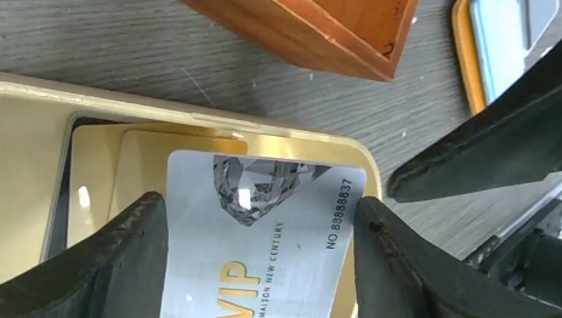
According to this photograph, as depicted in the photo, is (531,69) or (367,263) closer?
(367,263)

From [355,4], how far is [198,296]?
11.9cm

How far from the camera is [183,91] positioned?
7.13 inches

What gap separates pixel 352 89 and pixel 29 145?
15.5 cm

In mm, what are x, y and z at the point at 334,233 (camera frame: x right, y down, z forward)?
(15, 21, 153)

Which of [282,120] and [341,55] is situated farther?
[282,120]

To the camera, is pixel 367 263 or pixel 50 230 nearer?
pixel 367 263

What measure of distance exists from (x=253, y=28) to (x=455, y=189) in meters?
0.087

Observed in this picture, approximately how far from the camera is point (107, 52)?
6.16 inches

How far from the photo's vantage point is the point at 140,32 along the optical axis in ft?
0.535

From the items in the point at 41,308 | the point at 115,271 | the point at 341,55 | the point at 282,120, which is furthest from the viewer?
the point at 282,120

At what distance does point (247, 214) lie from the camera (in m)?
0.146

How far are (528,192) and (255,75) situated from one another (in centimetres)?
39.9

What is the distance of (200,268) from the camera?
15.5 cm

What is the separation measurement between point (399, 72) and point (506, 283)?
284mm

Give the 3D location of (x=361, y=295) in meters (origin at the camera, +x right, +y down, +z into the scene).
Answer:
(0.019, 0.032, 0.127)

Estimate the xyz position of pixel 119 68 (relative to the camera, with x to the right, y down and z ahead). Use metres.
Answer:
(-0.050, -0.028, 0.161)

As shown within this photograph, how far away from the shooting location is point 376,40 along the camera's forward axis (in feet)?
0.614

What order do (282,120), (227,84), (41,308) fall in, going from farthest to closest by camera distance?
(282,120)
(227,84)
(41,308)

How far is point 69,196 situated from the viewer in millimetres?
155

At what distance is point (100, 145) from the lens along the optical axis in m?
0.155

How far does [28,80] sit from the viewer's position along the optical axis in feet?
0.357

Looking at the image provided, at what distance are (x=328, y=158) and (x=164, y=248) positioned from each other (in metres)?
0.068
